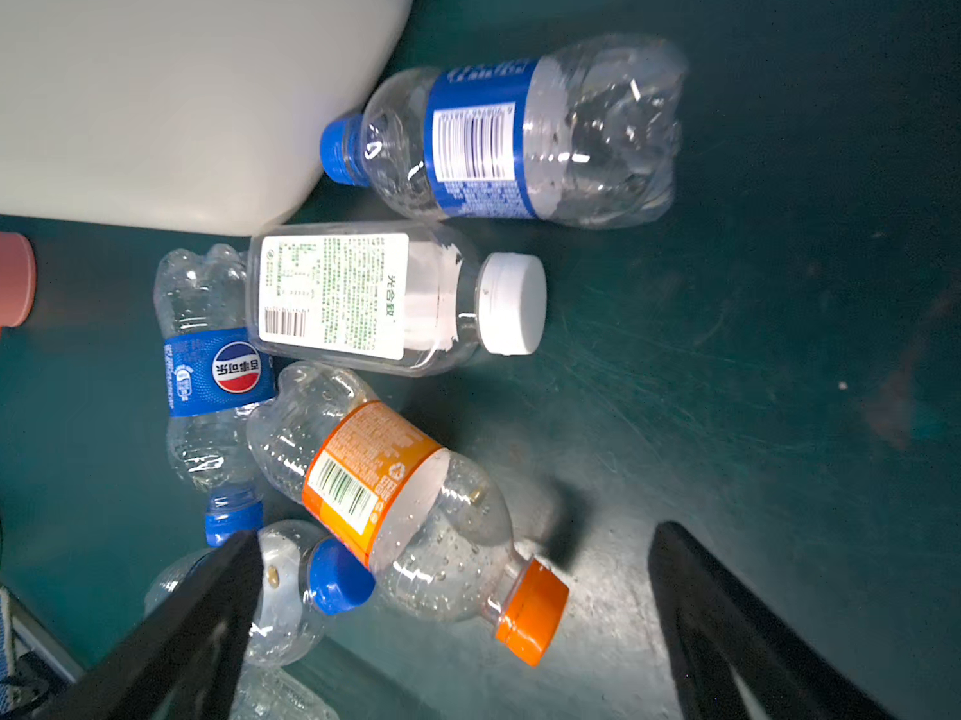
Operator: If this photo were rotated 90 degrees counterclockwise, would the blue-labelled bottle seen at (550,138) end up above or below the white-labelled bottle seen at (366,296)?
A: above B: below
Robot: A
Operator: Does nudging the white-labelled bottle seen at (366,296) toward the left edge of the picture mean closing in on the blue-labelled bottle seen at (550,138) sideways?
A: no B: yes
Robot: A
